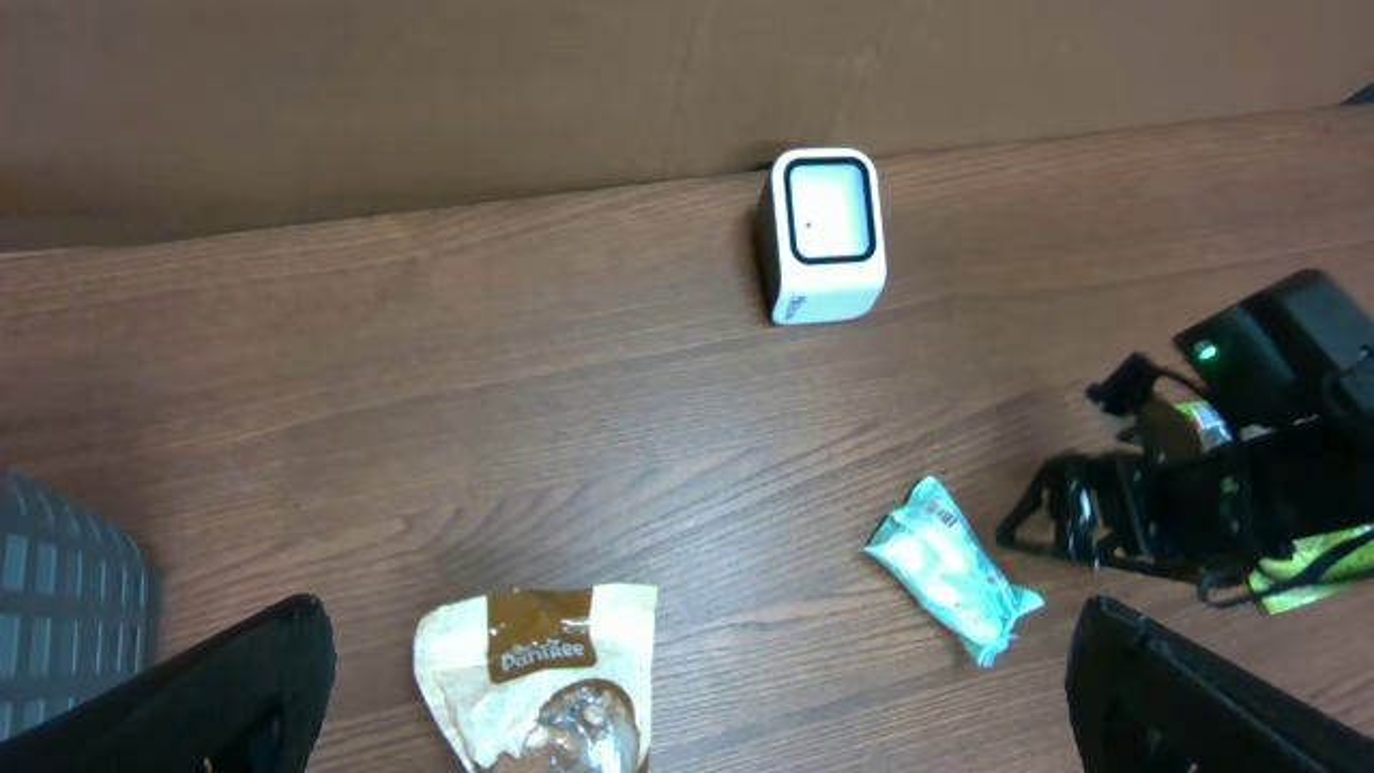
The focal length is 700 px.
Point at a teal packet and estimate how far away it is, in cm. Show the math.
Position in the image: (956, 570)
Endpoints: (922, 606), (983, 545)
Apparent size = √((983 − 922)² + (606 − 545)²) = 86 px
True size ≈ 6.5 cm
Depth = focal length × true size ÷ apparent size = 700 × 6.5 ÷ 86 = 52.9 cm
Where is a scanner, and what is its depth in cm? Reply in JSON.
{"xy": [827, 232], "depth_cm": 55.2}
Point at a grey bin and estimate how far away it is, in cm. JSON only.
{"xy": [76, 602], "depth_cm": 35.7}
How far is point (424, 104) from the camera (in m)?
0.50
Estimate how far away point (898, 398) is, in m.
0.59
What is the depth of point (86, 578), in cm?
36.9
